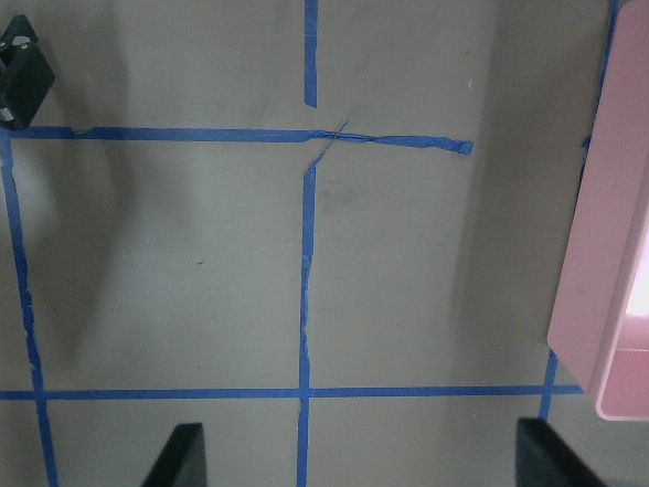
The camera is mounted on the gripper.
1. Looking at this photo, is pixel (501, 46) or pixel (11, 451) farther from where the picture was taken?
Pixel (11, 451)
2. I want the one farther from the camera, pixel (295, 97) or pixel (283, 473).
Pixel (283, 473)
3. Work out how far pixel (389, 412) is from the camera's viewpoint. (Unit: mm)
489 mm
